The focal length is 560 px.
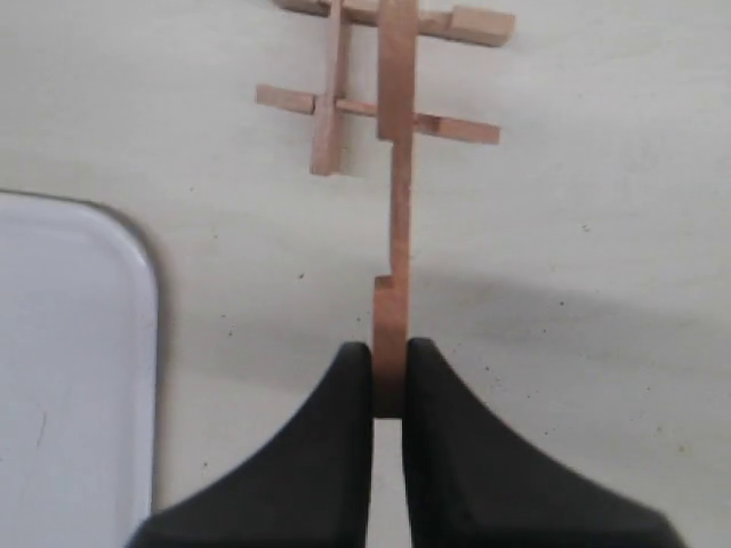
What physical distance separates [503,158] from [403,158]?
0.107 meters

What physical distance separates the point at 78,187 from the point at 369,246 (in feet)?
0.359

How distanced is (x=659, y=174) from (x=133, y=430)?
0.714 feet

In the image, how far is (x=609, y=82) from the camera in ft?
0.618

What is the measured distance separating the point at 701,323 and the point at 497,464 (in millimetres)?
169

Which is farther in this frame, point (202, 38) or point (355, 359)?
point (202, 38)

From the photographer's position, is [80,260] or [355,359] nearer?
[355,359]

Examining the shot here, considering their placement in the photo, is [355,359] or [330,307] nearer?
[355,359]

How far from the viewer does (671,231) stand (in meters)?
0.197

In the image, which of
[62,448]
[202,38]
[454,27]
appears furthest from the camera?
[62,448]

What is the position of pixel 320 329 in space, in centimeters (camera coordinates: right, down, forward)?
(-1.7, 3.0, 21.3)

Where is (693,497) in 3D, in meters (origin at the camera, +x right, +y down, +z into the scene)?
(0.126, 0.094, 0.216)

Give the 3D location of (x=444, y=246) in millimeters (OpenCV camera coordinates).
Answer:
(29, -2, 203)

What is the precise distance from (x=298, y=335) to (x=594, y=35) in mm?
146

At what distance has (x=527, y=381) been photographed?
212 millimetres

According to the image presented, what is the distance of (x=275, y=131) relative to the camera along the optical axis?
200 millimetres

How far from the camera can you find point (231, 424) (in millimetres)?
224

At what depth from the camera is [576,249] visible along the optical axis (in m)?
0.200

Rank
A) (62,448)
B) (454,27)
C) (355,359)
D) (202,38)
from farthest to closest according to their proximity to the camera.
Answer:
1. (62,448)
2. (202,38)
3. (454,27)
4. (355,359)

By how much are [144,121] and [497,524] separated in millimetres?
189

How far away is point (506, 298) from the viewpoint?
0.206 meters

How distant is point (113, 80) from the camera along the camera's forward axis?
20.1 cm

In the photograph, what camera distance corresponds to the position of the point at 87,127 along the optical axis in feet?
0.671
